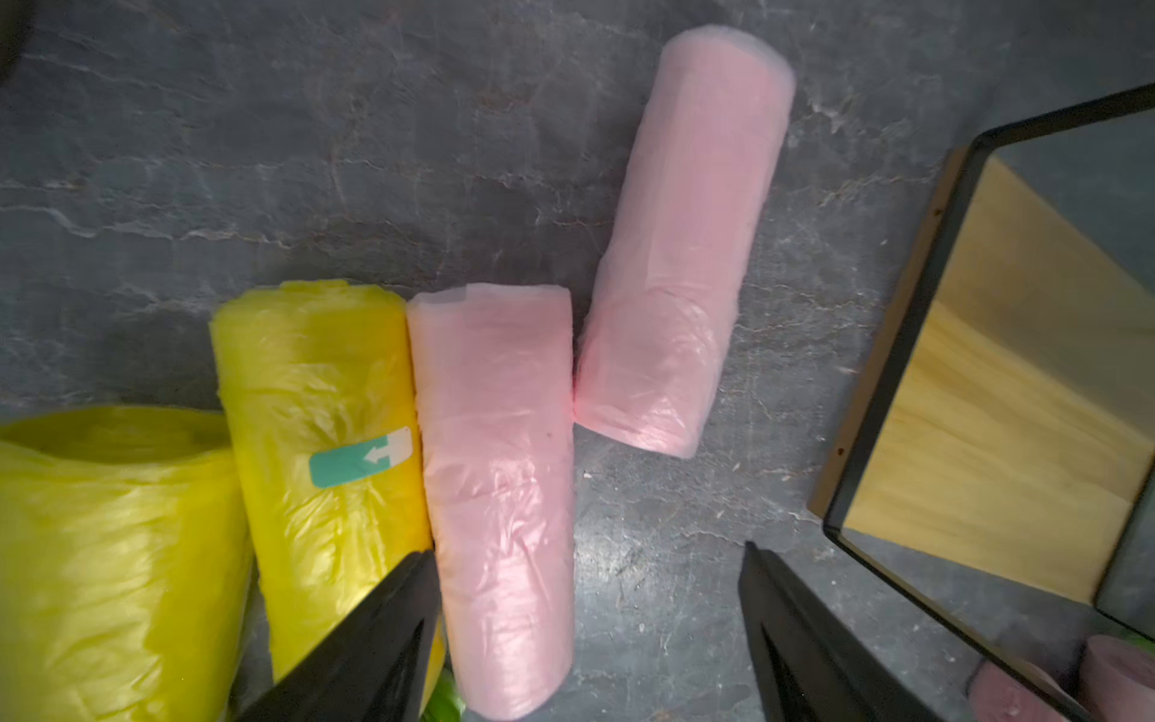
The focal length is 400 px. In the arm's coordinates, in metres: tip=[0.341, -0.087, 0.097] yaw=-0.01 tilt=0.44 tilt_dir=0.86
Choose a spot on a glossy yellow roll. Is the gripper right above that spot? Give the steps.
Glossy yellow roll: at (310, 344)
Spot straight below the gripper: (546, 495)
Gap right in the picture: about -0.065 m
Gap up in the picture: about 0.049 m
Picture right, in the arm's axes = (cos(yaw), sin(yaw)) = (cos(-0.01), sin(-0.01)) = (1.000, -0.010)
Picture up, in the arm's axes = (-sin(yaw), cos(yaw)) = (0.010, 1.000)
Move = gap right * picture right + gap up * picture up = -0.065 * (1.000, -0.010) + 0.049 * (0.010, 1.000) = (-0.065, 0.050) m
Target = tip + move = (0.341, -0.087) + (-0.065, 0.050) = (0.276, -0.037) m
Length of the move = sqrt((-0.065)^2 + 0.050^2) = 0.082 m
Lined up (within 0.02 m)? 0.082 >= 0.02, so no
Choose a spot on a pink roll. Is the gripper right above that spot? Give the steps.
Pink roll: at (663, 314)
Spot straight below the gripper: (546, 495)
Gap right in the picture: about 0.040 m
Gap up in the picture: about 0.056 m
Picture right, in the arm's axes = (cos(yaw), sin(yaw)) = (cos(-0.01), sin(-0.01)) = (1.000, -0.010)
Picture up, in the arm's axes = (-sin(yaw), cos(yaw)) = (0.010, 1.000)
Move = gap right * picture right + gap up * picture up = 0.040 * (1.000, -0.010) + 0.056 * (0.010, 1.000) = (0.041, 0.056) m
Target = tip + move = (0.341, -0.087) + (0.041, 0.056) = (0.382, -0.031) m
Length of the move = sqrt(0.041^2 + 0.056^2) = 0.069 m
Lined up (within 0.02 m)? 0.069 >= 0.02, so no
